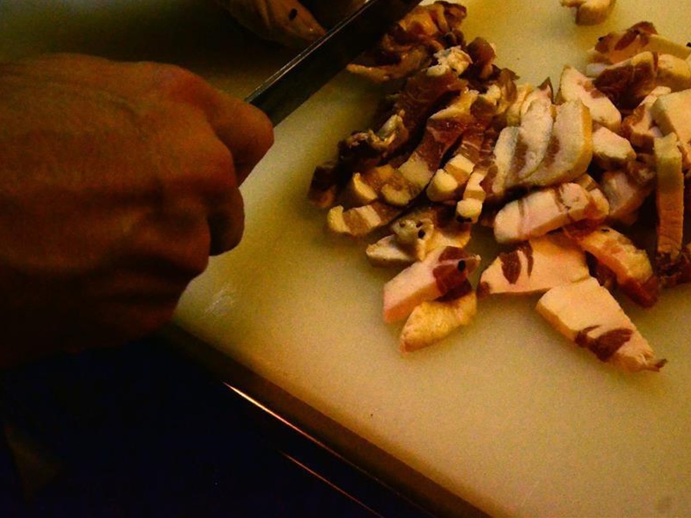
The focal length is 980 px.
what is distance of the spot at pixel <611, 285> to the camera Answer: 45.0 centimetres
Does the camera see the knife at a greater distance than the small bacon scrap seen at <597, 325>? Reply YES or NO. Answer: YES
Tell me the distance from the viewpoint to the spot at pixel <503, 284>. Answer: 44.9 centimetres
How far into the scene is the spot at pixel <365, 147>, counting from the camera? Answer: 47.6 centimetres
Give me the depth of the spot at pixel <652, 309>. Answer: 45.2 centimetres
What distance separates the knife seen at <377, 17> from the small bacon scrap seen at <597, 325>? Answer: 19.5 centimetres
